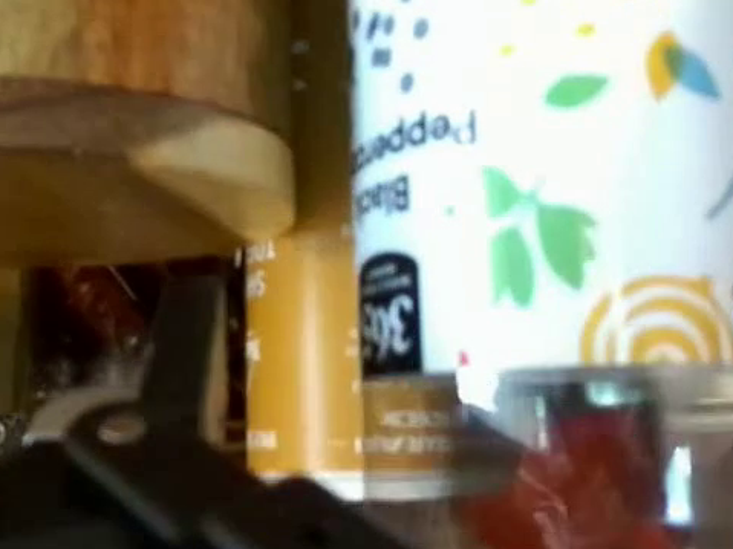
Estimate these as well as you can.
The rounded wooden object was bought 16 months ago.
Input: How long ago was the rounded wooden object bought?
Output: 16 months ago
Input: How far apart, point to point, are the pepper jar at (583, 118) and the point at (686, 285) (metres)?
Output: About 0.024 meters.
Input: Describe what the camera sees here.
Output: The view is a blurry close-up of several containers that appear upside down. A white one with colourful leaf and swirl designs stands beside an orange-yellow one, with a rounded wooden object at the upper left. Dark gripper parts show at the lower left, and something red and shiny is at the lower right.
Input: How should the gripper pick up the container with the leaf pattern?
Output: Close gently around its sides and keep it steady so it doesn't knock the things next to it.
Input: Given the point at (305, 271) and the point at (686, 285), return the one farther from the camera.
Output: The point at (305, 271).
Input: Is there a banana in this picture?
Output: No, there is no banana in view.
